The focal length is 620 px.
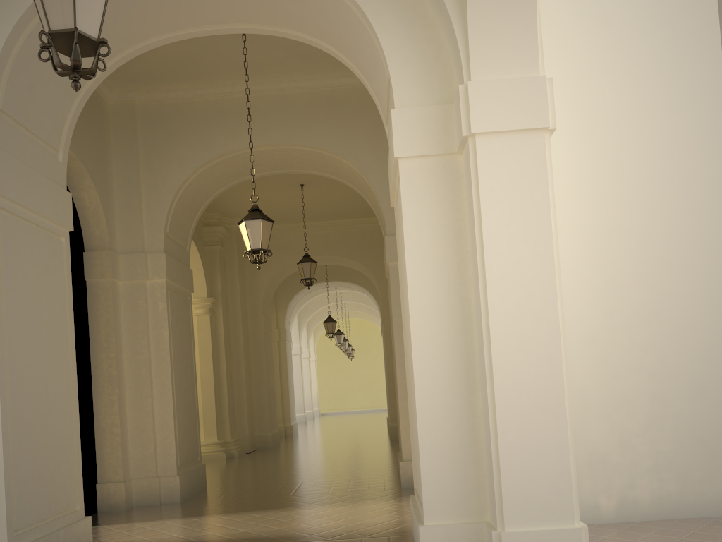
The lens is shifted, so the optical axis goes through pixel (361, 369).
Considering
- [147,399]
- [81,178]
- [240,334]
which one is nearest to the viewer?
[81,178]

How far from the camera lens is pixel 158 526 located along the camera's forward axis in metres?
8.02

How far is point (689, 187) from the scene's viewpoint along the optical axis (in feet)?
21.8

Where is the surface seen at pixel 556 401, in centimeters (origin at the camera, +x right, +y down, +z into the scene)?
(154, 25, 485)

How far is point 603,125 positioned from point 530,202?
2576mm

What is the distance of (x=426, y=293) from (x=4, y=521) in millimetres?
4143

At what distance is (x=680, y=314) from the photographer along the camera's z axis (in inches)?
261

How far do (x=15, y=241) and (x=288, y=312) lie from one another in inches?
698

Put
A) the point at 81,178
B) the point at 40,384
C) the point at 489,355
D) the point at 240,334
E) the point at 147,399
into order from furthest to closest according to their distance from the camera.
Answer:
the point at 240,334 → the point at 147,399 → the point at 81,178 → the point at 40,384 → the point at 489,355

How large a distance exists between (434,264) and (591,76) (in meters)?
3.28

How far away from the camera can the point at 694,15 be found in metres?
6.71

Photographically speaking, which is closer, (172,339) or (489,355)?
(489,355)

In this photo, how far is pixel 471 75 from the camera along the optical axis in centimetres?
494

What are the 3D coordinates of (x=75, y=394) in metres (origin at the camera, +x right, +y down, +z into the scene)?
(-3.11, 0.27, 6.71)

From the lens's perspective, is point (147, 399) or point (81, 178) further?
point (147, 399)

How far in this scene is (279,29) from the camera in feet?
22.0

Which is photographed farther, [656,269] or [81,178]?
[81,178]

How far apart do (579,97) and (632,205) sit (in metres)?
1.31

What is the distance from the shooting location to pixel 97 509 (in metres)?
9.40

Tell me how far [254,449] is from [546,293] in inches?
561

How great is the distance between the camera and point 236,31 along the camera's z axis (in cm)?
679

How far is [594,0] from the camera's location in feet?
22.1

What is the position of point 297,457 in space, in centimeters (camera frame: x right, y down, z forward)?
(-158, 218, 1531)
